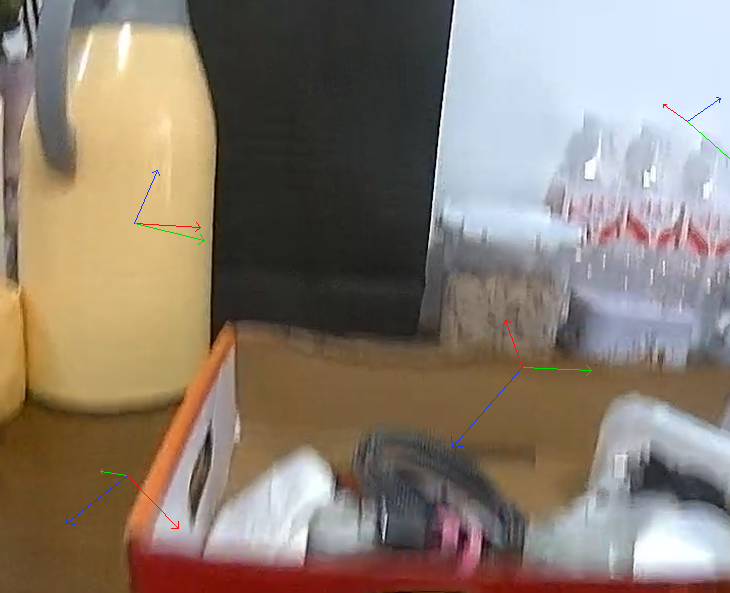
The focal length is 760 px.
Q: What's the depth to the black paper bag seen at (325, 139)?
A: Maybe 59.5 cm.
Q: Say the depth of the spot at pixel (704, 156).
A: About 70.1 cm.
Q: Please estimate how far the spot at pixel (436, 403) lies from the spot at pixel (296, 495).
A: I get 18.4 cm.
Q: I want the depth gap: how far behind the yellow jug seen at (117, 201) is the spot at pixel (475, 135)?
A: That's about 25.2 cm.
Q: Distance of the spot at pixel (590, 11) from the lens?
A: Around 68.2 cm.
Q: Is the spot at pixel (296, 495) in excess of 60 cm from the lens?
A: no
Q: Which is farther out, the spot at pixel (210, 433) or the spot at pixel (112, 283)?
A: The spot at pixel (112, 283) is more distant.
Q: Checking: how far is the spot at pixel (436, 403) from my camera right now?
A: I'd say 44.7 cm.
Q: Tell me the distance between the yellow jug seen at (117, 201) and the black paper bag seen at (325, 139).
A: Somewhere around 19.5 cm.
